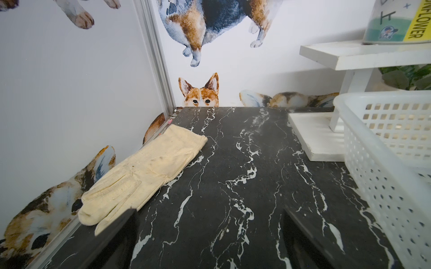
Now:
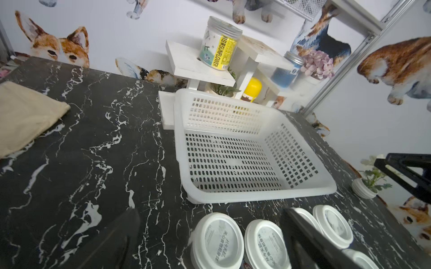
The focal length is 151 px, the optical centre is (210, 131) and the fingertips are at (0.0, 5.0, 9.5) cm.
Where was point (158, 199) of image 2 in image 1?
out of view
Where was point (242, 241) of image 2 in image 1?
out of view
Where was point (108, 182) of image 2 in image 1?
[251, 234]
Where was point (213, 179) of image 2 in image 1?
out of view
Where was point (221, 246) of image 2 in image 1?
out of view
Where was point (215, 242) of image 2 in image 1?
out of view
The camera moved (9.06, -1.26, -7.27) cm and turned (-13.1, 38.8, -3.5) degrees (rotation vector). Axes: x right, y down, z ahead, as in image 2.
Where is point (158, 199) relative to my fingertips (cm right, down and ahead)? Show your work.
Same point in image 1: out of view, so can't triangulate
Estimated depth ≈ 27.7 cm
Right of the camera ≈ -9.7 cm
Down from the camera ≈ 11.8 cm
From the fingertips = (right, down, depth) - fingertips = (-9.7, 11.8, 27.7) - (0.0, 5.0, 9.5) = (-9.7, 6.8, 18.2) cm
Between the fingers? no
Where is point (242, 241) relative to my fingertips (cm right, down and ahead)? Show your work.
Same point in image 1: out of view, so can't triangulate
Estimated depth ≈ 20.4 cm
Right of the camera ≈ 4.3 cm
Down from the camera ≈ 14.0 cm
From the fingertips = (right, down, depth) - fingertips = (4.3, 14.0, 20.4) - (0.0, 5.0, 9.5) = (4.3, 9.0, 10.9) cm
Between the fingers? no
